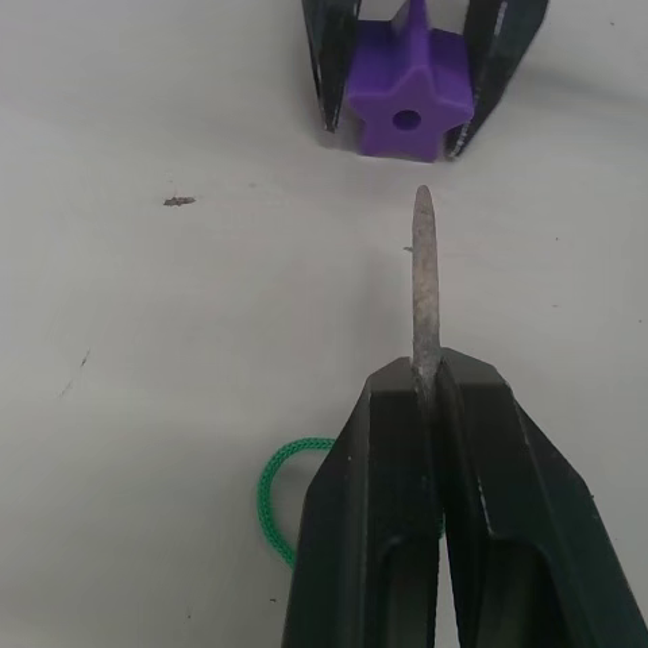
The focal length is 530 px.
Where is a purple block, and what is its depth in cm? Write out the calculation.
Position in the image: (409, 84)
Edge pixels: (346, 91), (468, 73)
Span in pixels = sqrt((468 - 346)**2 + (91 - 73)**2) = 123 px
Real span ~ 3.2 cm
Distance = focal length * real span / span in pixels = 530 * 3.2 / 123 = 13.8 cm
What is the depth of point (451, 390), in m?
0.077
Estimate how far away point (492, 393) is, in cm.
7.4
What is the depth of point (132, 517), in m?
0.105
